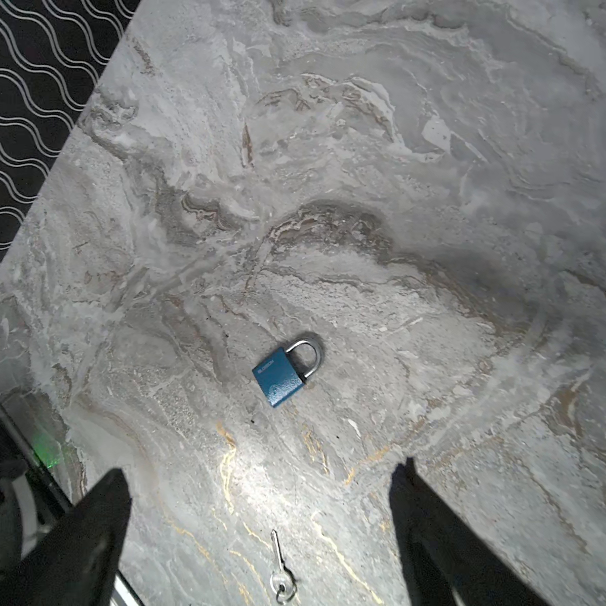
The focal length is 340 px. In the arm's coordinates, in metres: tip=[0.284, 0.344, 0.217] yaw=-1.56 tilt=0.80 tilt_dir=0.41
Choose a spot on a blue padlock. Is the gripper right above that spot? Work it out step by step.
Blue padlock: at (277, 376)
Spot straight below the gripper: (350, 421)
Gap right in the picture ≈ -0.058 m
Gap up in the picture ≈ 0.035 m
Picture right, in the arm's axes = (cos(yaw), sin(yaw)) = (cos(-1.56), sin(-1.56)) = (0.011, -1.000)
Picture up, in the arm's axes = (-sin(yaw), cos(yaw)) = (1.000, 0.011)
Move = gap right × picture right + gap up × picture up = -0.058 × (0.011, -1.000) + 0.035 × (1.000, 0.011) = (0.034, 0.058) m
Goal = tip + move = (0.284, 0.344) + (0.034, 0.058) = (0.318, 0.402) m
Length of the move = √(0.034² + 0.058²) = 0.067 m
Lined up (within 0.02 m)? 0.067 ≥ 0.02, so no
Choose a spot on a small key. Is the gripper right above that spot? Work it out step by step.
Small key: at (281, 581)
Spot straight below the gripper: (350, 421)
Gap right in the picture ≈ -0.064 m
Gap up in the picture ≈ -0.117 m
Picture right, in the arm's axes = (cos(yaw), sin(yaw)) = (cos(-1.56), sin(-1.56)) = (0.011, -1.000)
Picture up, in the arm's axes = (-sin(yaw), cos(yaw)) = (1.000, 0.011)
Move = gap right × picture right + gap up × picture up = -0.064 × (0.011, -1.000) + (-0.117) × (1.000, 0.011) = (-0.118, 0.063) m
Goal = tip + move = (0.284, 0.344) + (-0.118, 0.063) = (0.166, 0.407) m
Length of the move = √((-0.118)² + 0.063²) = 0.134 m
Lined up (within 0.02 m)? 0.134 ≥ 0.02, so no
